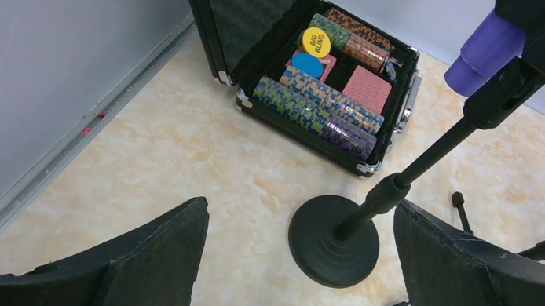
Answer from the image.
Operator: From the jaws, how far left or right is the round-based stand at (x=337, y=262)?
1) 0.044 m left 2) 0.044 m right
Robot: 2
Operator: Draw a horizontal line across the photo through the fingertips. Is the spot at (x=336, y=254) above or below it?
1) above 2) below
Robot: 2
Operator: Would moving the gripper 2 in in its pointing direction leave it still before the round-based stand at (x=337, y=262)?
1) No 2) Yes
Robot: 2
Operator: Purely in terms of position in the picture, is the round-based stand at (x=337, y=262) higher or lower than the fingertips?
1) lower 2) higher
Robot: 1
